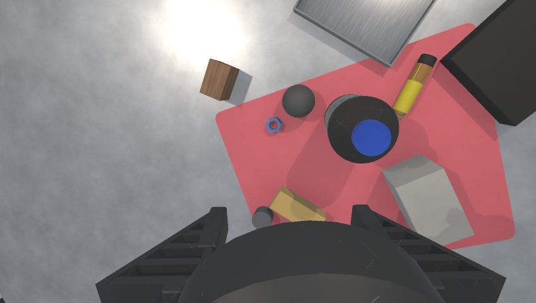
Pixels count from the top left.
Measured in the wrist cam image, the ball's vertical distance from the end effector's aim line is 21 mm up.
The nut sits 247 mm from the gripper's fingertips.
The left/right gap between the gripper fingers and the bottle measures 68 mm to the right.
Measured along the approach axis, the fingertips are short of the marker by 213 mm.
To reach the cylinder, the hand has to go left.
